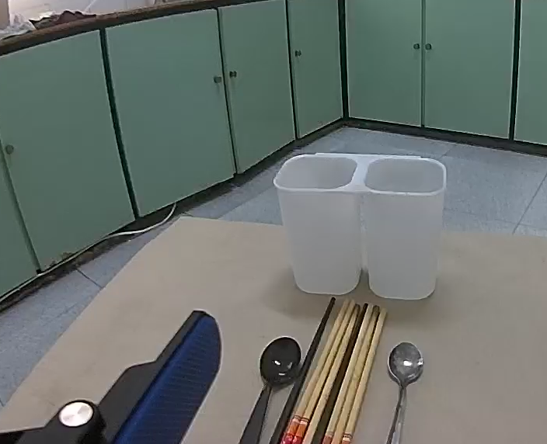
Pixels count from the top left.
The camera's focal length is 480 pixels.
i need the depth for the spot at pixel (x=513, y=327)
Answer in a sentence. Its depth is about 380 millimetres.
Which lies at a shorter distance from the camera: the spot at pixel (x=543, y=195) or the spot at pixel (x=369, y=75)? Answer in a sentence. The nearer one is the spot at pixel (x=543, y=195).
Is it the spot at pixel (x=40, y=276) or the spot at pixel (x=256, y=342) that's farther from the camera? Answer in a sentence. It would be the spot at pixel (x=40, y=276).
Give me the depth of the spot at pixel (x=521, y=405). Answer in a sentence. I'd estimate 303 millimetres.
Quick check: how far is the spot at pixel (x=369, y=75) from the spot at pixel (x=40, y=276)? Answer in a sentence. It's about 1858 millimetres.
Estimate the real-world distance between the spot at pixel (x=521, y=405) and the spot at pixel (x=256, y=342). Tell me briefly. approx 230 millimetres
